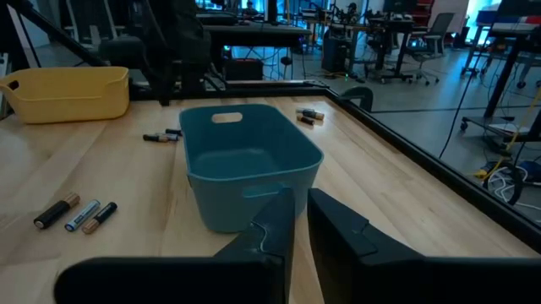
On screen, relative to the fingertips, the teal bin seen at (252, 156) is higher.
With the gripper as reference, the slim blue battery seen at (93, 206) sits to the left.
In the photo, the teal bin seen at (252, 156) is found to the left of the gripper.
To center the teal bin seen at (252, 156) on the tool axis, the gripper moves 1.8 in to the left and 4.1 in down.
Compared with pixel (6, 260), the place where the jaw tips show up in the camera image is higher.
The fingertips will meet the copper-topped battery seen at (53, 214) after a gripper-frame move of 9.8 in to the left, 4.3 in down and 6.2 in forward.
